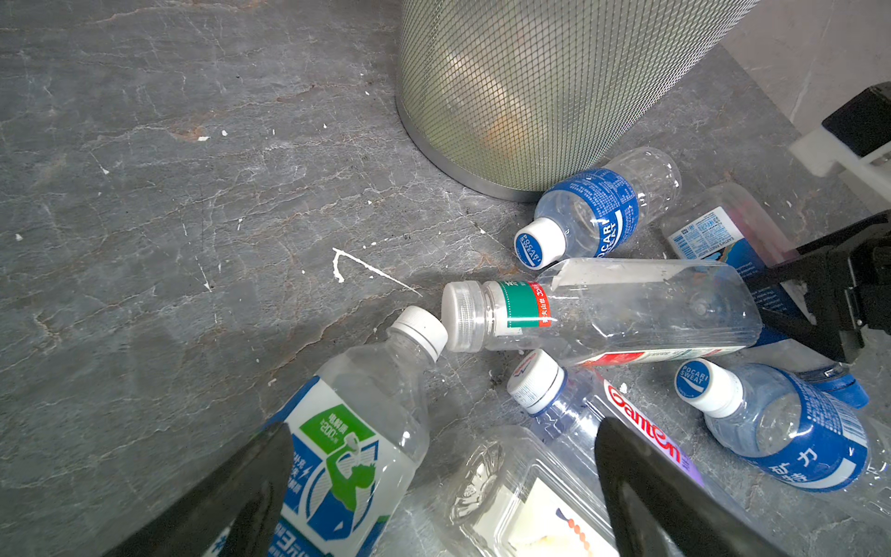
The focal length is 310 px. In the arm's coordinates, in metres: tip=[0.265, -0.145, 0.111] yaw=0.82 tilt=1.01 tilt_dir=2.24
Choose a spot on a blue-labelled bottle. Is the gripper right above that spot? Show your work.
Blue-labelled bottle: at (597, 212)
Going straight down, the gripper lands at: (419, 448)
Error right in the picture ≈ 0.118 m
Error up in the picture ≈ 0.133 m
Picture right, in the arm's axes = (cos(yaw), sin(yaw)) = (cos(0.82), sin(0.82)) = (0.682, 0.731)
Picture up, in the arm's axes = (-sin(yaw), cos(yaw)) = (-0.731, 0.682)
Move = error right × picture right + error up × picture up = 0.118 × (0.682, 0.731) + 0.133 × (-0.731, 0.682) = (-0.017, 0.177) m
New position = tip + move = (0.265, -0.145) + (-0.017, 0.177) = (0.248, 0.032) m
Length of the move = √((-0.017)² + 0.177²) = 0.178 m
Lined up (within 0.02 m)? 0.178 ≥ 0.02, so no
